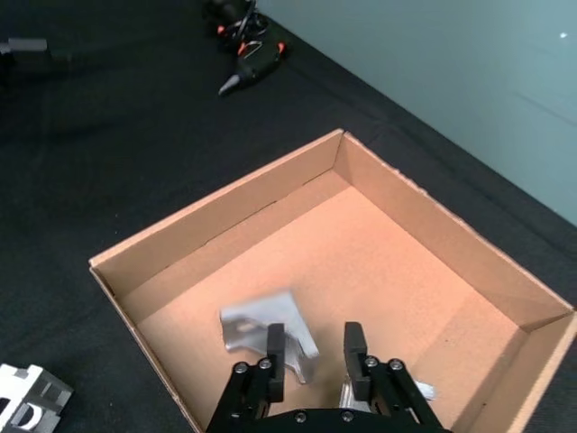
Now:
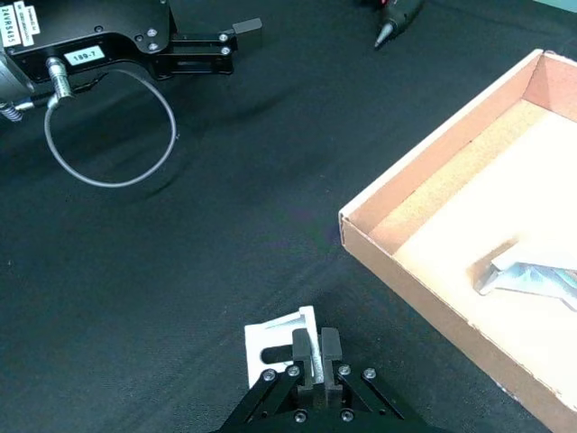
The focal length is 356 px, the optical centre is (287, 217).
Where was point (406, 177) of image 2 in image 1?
[184, 231]
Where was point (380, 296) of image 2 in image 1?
[129, 355]
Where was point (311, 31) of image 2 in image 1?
[166, 64]
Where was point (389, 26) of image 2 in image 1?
[236, 77]
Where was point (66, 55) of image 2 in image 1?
out of view
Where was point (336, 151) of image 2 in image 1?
[143, 191]
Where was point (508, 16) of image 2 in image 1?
[344, 93]
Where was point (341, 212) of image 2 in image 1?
[90, 261]
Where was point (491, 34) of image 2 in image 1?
[327, 105]
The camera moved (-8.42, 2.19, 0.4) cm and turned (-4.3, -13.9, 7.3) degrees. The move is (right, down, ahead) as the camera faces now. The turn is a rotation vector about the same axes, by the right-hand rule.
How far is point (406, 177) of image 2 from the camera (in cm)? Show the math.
Same point in image 1: (184, 231)
Lens distortion: small
Corrected for the turn = (184, 231) rotated by (4.3, 13.9, -7.3) degrees = (274, 211)
Parallax in x = 274 - 406 = -132 px
Pixels from centre = 274 - 287 = -13 px
Depth = (focal length * move right - pixels from centre * move ahead) / parallax = (356 * (-8.42) - (-13) * 0.4) / (-132) = (-2997.52 - (-5.2)) / (-132) = -2992.32 / (-132) = 22.7 cm
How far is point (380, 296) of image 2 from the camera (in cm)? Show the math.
Same point in image 1: (129, 355)
Lens distortion: small
Corrected for the turn = (129, 355) rotated by (4.3, 13.9, -7.3) degrees = (242, 329)
Parallax in x = 242 - 380 = -138 px
Pixels from centre = 242 - 287 = -45 px
Depth = (focal length * move right - pixels from centre * move ahead) / parallax = (356 * (-8.42) - (-45) * 0.4) / (-138) = (-2997.52 - (-18)) / (-138) = -2979.52 / (-138) = 21.6 cm
